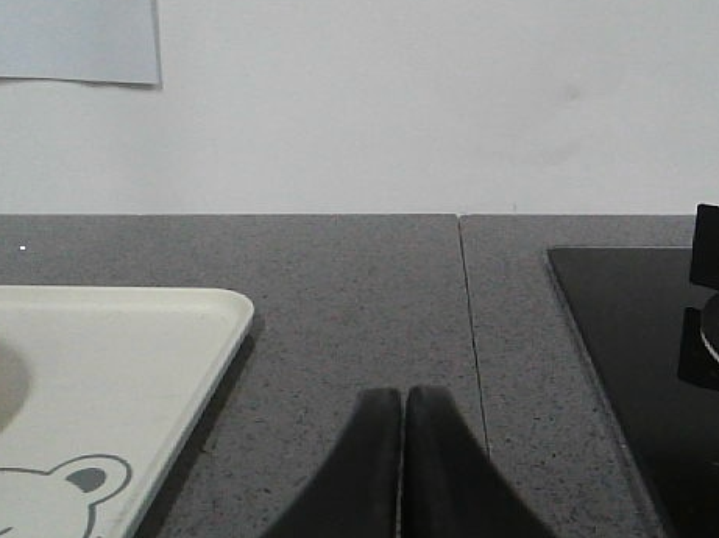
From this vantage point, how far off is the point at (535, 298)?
20 in
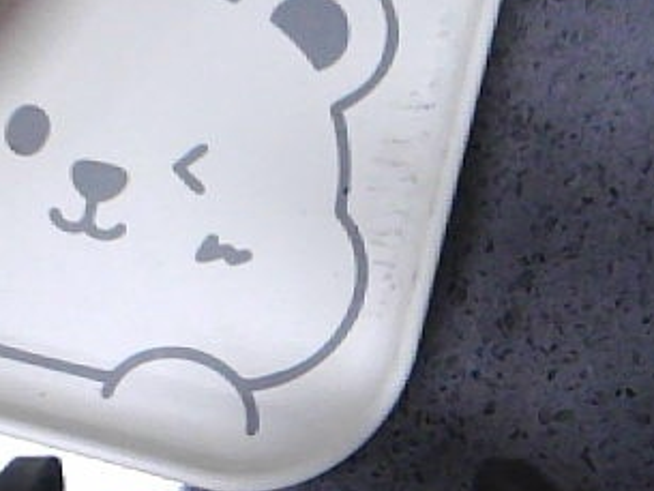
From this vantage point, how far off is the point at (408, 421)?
8 in
